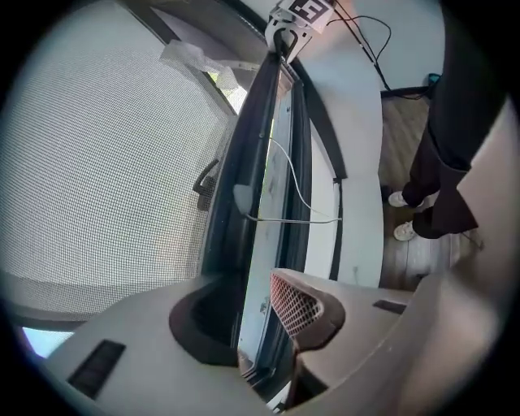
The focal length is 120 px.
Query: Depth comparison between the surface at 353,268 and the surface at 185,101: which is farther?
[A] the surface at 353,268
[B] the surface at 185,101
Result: A
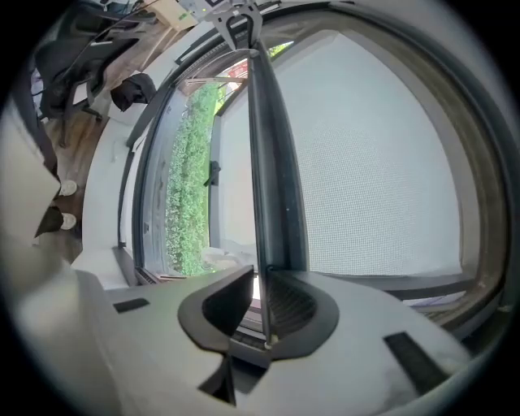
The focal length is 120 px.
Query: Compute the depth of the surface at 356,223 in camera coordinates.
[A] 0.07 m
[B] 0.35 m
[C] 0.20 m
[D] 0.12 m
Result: C
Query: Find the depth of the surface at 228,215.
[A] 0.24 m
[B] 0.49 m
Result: B
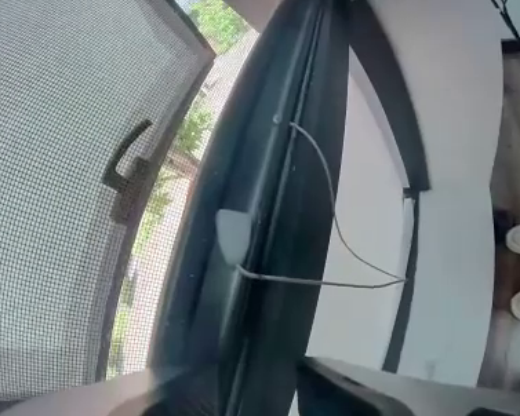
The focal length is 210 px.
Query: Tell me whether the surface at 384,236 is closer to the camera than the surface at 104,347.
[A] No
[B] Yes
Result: A
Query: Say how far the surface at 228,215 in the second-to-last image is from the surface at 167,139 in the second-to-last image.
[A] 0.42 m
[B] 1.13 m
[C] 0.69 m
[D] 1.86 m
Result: A
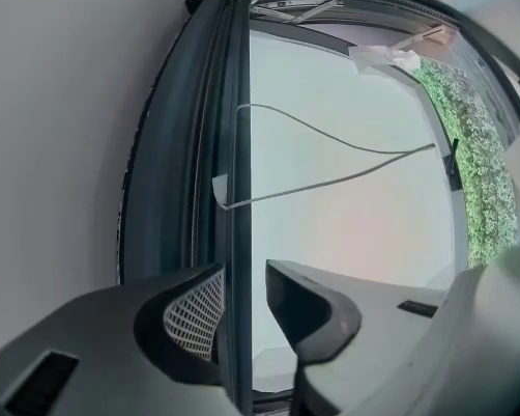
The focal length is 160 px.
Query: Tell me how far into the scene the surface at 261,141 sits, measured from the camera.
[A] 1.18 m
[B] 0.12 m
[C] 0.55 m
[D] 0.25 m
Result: D
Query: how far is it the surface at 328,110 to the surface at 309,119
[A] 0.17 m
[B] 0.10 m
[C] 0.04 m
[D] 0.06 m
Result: D
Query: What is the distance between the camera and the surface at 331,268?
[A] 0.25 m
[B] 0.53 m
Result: A
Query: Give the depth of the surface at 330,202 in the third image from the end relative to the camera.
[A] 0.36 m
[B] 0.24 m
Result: B
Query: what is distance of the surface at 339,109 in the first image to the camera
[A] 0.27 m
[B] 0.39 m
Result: B
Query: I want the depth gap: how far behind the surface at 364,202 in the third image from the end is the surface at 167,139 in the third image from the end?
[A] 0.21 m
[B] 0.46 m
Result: A
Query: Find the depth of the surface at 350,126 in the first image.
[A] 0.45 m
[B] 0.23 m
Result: A
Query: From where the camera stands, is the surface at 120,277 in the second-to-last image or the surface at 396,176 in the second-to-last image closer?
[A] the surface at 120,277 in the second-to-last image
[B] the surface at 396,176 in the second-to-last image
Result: A
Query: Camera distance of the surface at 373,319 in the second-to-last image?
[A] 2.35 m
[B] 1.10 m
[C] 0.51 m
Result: C
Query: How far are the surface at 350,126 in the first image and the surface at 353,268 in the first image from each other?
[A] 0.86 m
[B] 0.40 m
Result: A
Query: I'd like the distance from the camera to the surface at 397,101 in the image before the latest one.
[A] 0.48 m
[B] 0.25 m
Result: A
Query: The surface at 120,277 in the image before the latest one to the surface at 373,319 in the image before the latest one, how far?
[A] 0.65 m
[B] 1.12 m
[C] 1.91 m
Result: A
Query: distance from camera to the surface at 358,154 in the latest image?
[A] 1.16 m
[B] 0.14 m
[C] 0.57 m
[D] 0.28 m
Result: D
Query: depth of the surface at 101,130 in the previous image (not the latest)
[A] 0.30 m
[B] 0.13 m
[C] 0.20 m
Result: A
